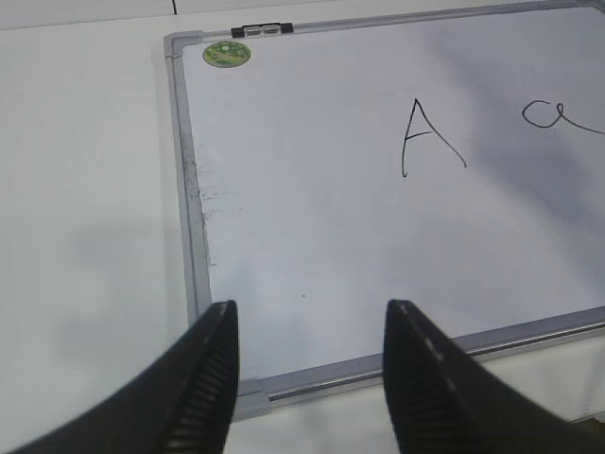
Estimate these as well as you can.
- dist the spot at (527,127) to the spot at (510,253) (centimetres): 16
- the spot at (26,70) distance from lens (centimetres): 50
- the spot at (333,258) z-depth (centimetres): 36
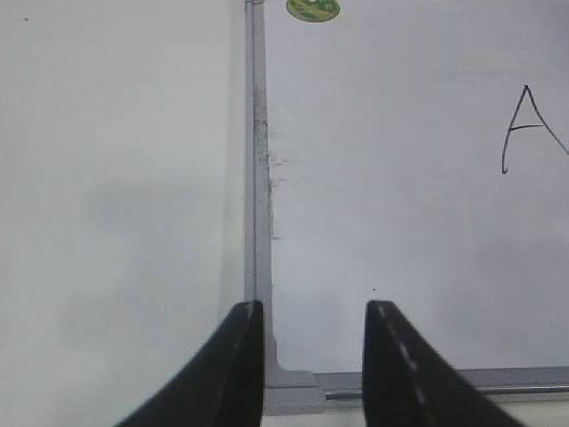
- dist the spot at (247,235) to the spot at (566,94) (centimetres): 31
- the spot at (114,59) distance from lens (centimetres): 47
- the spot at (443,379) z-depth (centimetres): 8
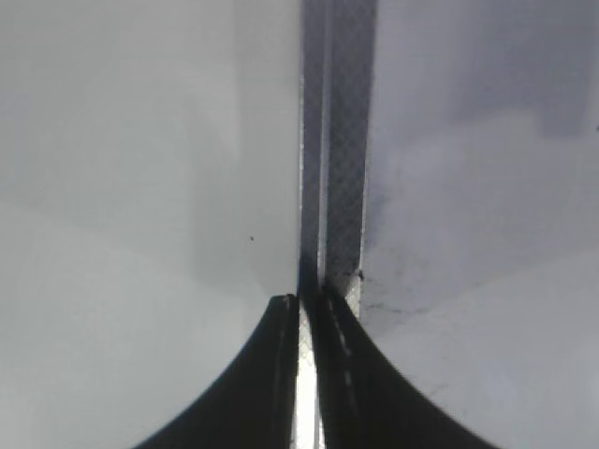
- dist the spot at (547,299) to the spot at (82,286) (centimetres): 14
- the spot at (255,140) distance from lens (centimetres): 13
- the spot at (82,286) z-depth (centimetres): 14
